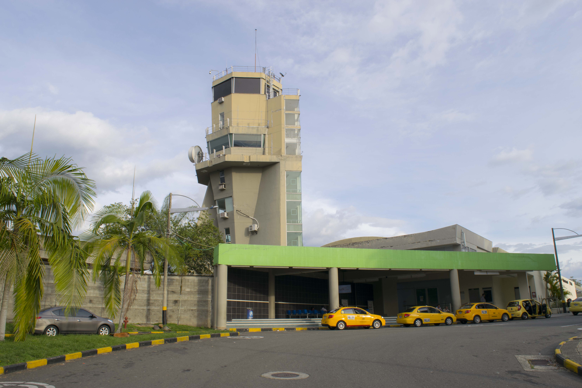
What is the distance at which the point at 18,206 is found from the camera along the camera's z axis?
1219 cm

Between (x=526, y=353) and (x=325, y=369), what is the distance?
5.84 meters

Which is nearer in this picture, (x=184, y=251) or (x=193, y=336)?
(x=193, y=336)

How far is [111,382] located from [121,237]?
985 centimetres

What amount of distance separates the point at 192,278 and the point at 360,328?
10.2 meters

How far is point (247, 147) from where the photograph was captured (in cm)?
4241

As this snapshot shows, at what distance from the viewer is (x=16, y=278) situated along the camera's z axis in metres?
11.8

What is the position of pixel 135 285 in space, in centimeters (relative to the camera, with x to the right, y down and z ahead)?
(-706, 414, 1969)

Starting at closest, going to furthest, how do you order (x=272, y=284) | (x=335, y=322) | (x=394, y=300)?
(x=335, y=322) → (x=272, y=284) → (x=394, y=300)

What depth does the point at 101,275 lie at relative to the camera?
17.7 metres

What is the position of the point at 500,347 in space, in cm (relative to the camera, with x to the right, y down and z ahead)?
(604, 443, 1253)

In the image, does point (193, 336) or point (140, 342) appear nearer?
point (140, 342)

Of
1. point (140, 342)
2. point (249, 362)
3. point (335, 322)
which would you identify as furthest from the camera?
point (335, 322)

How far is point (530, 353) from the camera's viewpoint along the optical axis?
37.3ft

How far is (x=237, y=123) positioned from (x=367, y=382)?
37.5 m

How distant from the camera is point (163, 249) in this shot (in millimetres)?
17875

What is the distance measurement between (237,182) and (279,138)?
19.7 ft

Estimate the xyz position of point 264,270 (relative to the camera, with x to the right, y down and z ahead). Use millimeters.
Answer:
(-1837, 5272, 29734)

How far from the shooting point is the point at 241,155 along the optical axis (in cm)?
4134

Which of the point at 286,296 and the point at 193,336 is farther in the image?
the point at 286,296

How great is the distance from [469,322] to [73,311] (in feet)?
73.9

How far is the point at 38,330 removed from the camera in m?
16.0

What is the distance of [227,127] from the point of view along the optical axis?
4225 cm
